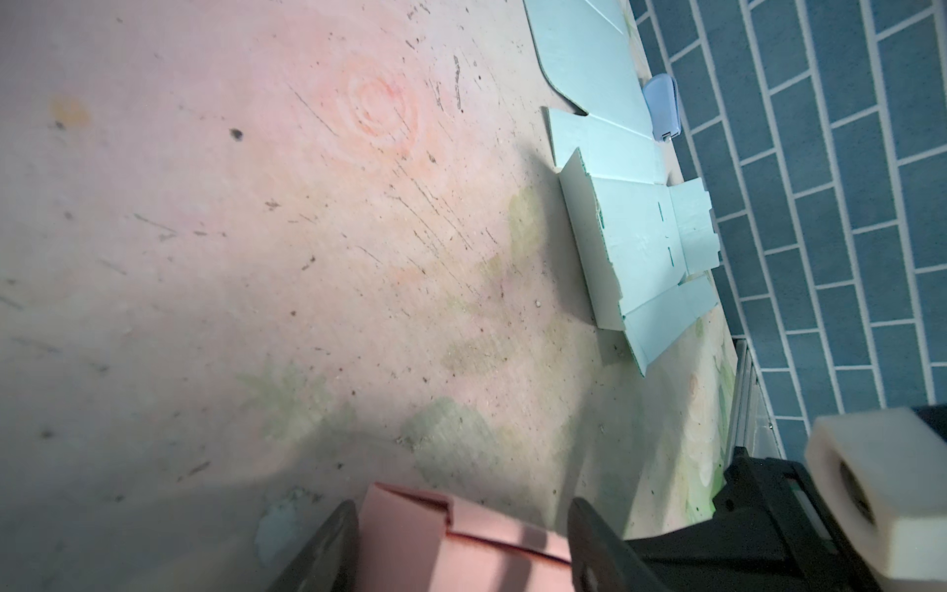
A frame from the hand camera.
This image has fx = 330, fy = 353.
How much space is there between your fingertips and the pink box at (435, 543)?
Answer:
Looks like 1.6cm.
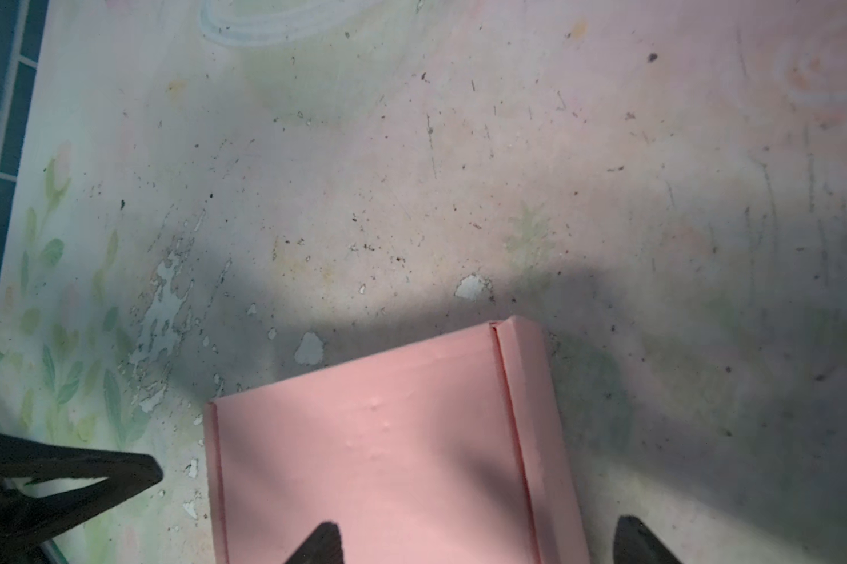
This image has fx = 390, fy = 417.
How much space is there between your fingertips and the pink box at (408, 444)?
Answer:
Looks like 4.4cm.
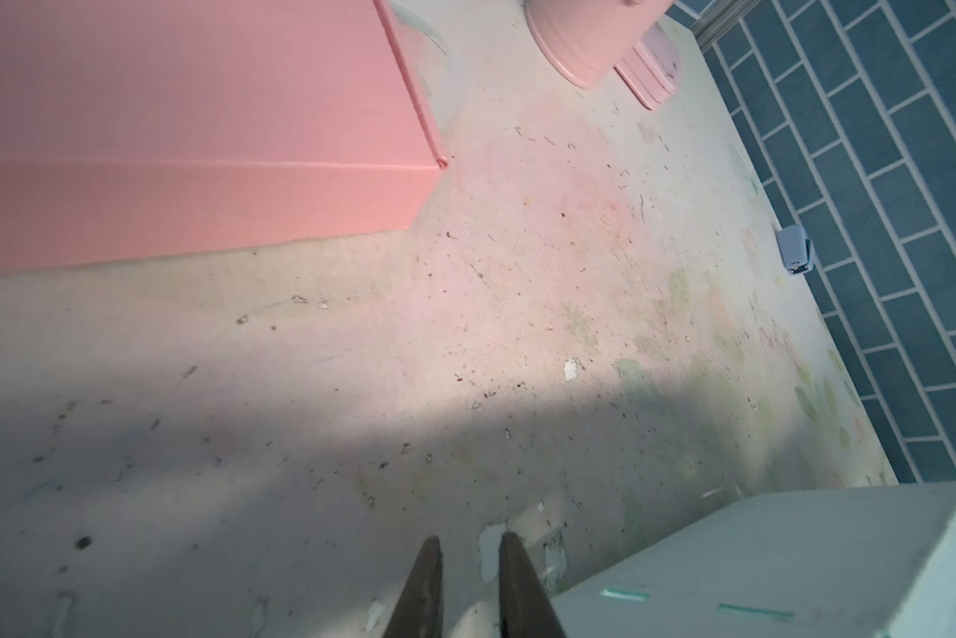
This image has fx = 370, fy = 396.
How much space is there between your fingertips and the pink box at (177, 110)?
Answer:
Looks like 13.6cm.
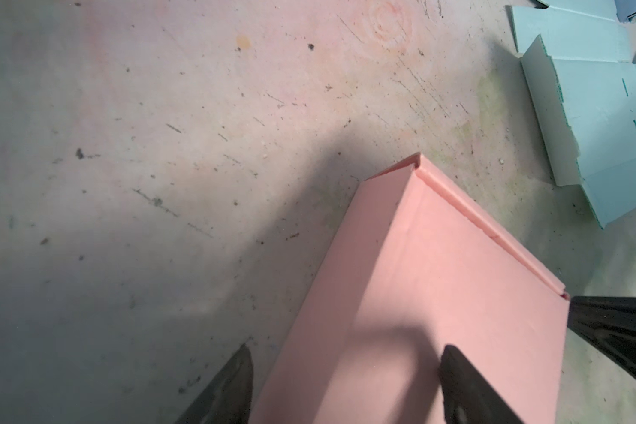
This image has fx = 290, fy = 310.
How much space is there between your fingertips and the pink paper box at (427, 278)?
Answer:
Looks like 3.9cm.
